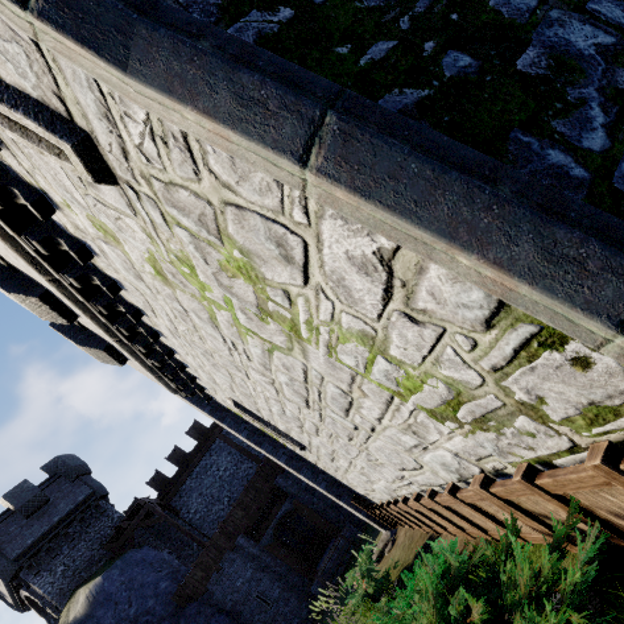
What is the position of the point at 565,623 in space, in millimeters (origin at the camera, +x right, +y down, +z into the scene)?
(1610, 1979, 2433)

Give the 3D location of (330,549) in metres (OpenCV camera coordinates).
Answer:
(0.88, 11.12, 18.90)

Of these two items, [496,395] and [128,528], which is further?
[128,528]

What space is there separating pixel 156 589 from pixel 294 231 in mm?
21837

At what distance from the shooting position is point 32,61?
2921 mm

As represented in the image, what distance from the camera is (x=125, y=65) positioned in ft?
6.52

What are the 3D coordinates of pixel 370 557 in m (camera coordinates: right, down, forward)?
(1.30, 5.50, 8.97)

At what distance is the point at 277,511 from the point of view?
1971 centimetres

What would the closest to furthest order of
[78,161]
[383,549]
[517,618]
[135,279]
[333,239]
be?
[333,239]
[517,618]
[78,161]
[135,279]
[383,549]

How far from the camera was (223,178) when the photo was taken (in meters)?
2.67

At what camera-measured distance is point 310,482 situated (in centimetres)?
1290

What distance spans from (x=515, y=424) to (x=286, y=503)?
62.6 feet

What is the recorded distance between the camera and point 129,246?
512 centimetres

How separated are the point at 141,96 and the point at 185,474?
28.4m

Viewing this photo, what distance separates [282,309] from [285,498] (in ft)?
60.9

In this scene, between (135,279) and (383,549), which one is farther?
(383,549)

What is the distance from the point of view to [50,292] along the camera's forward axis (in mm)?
9589

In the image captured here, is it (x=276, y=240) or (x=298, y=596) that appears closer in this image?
(x=276, y=240)

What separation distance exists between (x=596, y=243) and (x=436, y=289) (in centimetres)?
92

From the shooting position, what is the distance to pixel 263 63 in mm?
1810

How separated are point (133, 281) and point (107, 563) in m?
21.5

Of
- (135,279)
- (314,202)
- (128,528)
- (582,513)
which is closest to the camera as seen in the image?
(314,202)

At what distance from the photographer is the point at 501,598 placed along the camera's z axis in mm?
3261
